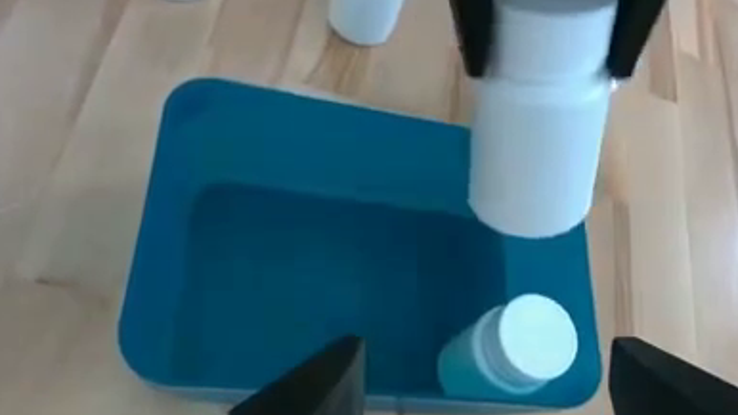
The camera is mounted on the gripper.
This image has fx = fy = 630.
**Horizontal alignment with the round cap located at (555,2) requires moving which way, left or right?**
right

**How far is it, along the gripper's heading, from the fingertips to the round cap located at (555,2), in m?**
0.073 m

